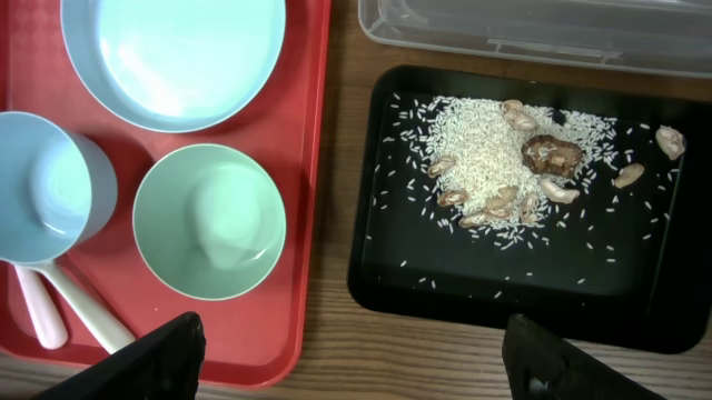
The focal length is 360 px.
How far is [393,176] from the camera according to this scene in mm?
304

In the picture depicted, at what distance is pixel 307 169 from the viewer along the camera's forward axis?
30.5cm

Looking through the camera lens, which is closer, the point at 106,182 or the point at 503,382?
the point at 106,182

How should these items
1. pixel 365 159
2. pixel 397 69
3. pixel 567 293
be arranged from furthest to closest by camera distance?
pixel 567 293 → pixel 365 159 → pixel 397 69

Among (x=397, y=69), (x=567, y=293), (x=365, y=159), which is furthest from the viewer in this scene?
(x=567, y=293)

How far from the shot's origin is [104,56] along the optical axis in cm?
30.7

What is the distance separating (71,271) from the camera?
330 millimetres

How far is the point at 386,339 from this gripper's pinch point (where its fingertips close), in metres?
0.244

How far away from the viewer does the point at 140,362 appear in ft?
0.222

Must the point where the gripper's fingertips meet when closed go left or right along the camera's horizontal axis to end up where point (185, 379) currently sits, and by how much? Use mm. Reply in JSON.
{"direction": "left", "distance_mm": 40}

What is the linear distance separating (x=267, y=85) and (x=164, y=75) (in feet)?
0.296

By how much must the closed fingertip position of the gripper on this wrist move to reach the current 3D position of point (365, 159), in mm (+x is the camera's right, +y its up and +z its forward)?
(10, 66, 188)

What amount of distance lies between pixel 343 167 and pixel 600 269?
232 millimetres

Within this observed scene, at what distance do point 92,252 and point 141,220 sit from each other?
0.321ft

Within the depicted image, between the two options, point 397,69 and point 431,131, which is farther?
point 431,131

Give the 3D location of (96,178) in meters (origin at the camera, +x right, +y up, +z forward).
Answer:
(-0.202, 0.016, 0.282)

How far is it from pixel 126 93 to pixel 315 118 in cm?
16.8

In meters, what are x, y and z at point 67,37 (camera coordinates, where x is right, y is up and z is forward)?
(-0.232, 0.132, 0.291)

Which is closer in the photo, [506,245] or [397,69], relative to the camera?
[397,69]

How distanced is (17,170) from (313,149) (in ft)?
0.857

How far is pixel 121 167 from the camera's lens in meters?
0.319

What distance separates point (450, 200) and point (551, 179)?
8.3 centimetres

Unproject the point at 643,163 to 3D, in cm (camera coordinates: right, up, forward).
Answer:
(23.7, 2.9, 29.1)

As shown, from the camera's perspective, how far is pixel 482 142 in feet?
0.964

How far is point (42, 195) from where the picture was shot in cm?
32.2

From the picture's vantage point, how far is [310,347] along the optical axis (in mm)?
324

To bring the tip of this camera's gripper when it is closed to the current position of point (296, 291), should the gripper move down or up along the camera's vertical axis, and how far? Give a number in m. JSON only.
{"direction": "down", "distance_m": 0.046}
